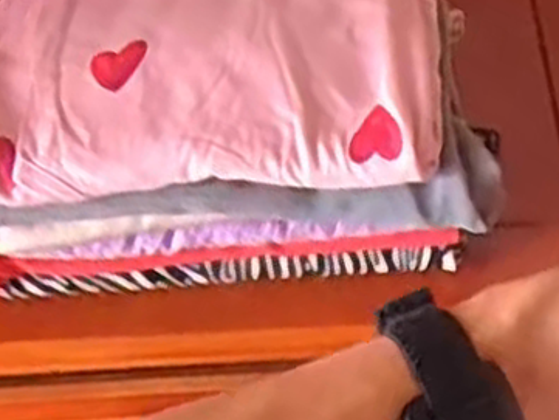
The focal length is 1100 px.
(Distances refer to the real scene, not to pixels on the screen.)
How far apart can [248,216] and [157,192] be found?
0.05 m

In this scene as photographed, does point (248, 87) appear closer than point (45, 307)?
Yes

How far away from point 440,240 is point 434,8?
13.2 cm

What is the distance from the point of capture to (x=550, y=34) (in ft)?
2.49

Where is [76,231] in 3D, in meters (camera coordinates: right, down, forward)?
(-0.109, 0.012, 0.604)

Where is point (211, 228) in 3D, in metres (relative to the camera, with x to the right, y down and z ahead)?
(-0.037, 0.010, 0.606)

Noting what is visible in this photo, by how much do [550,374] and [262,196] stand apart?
0.834 ft

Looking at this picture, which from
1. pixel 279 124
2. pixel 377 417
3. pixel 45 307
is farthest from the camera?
pixel 45 307

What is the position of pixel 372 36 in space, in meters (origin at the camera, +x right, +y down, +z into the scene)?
(0.050, -0.093, 0.589)

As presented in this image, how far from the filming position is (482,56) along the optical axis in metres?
0.76

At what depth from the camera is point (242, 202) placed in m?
0.59

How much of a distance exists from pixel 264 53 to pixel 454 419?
29.6 cm

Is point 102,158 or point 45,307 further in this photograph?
point 45,307

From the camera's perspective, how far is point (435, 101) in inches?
22.75

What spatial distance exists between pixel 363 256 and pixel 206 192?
0.11 m

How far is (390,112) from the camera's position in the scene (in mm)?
566

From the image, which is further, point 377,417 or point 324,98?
point 324,98

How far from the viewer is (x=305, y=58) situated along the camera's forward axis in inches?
23.03

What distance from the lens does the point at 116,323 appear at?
673 mm

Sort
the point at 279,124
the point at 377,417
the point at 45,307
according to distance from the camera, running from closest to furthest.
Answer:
1. the point at 377,417
2. the point at 279,124
3. the point at 45,307

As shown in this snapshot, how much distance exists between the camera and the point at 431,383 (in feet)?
1.13

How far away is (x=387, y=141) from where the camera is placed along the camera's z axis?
559 mm

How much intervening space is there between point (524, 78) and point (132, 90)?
0.29 meters
